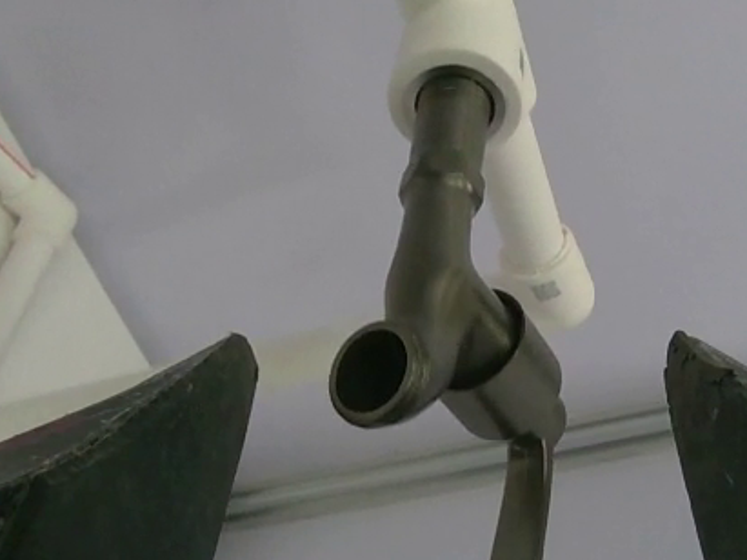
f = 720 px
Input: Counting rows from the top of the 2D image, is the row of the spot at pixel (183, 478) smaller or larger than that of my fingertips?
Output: larger
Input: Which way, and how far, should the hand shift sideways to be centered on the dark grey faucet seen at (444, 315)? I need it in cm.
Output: 0.3 to the left
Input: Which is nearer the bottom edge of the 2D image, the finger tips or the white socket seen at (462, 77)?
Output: the finger tips
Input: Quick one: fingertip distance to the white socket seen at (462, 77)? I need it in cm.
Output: 8.4
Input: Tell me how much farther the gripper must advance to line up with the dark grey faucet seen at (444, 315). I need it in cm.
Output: 0.8
